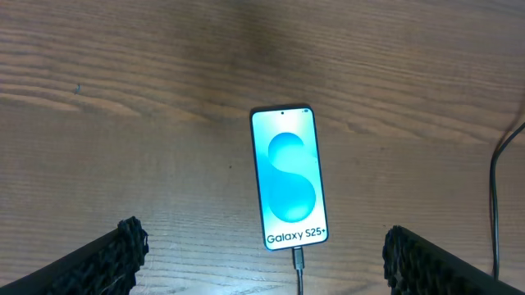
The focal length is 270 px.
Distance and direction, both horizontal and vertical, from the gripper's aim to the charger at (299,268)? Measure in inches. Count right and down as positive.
[1.6, 7.2]
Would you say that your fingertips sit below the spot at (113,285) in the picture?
no
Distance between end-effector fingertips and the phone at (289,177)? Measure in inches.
8.2
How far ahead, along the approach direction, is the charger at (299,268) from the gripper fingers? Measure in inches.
5.5
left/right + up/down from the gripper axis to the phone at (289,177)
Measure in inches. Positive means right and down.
[1.1, 3.6]
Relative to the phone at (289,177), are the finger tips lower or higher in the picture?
lower
